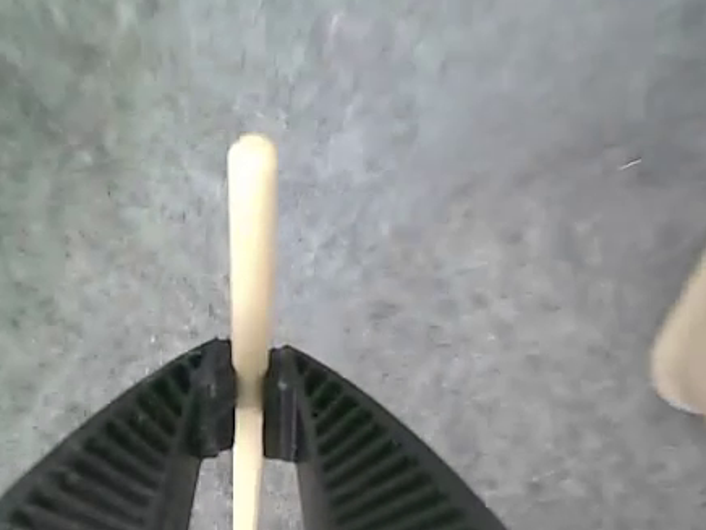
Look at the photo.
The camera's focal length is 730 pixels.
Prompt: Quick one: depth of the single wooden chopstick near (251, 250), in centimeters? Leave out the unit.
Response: 10.9

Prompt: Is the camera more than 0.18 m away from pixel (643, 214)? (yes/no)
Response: Yes

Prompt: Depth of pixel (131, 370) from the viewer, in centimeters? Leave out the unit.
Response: 24.6

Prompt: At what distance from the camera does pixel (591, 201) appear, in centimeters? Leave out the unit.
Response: 24.7

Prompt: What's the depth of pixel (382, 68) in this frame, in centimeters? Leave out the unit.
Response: 22.8

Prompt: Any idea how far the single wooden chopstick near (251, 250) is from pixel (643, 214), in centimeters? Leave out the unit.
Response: 18.1

